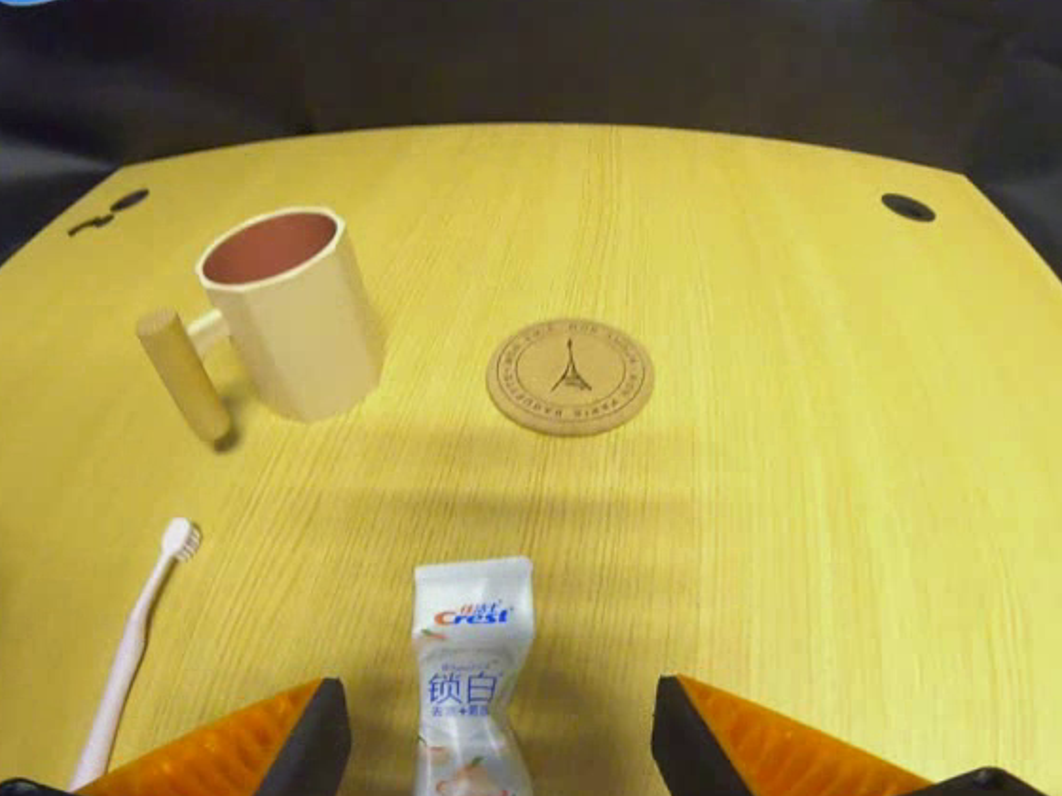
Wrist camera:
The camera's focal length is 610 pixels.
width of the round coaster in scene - 8.7 cm
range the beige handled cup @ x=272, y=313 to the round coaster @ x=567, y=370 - 15.6 cm
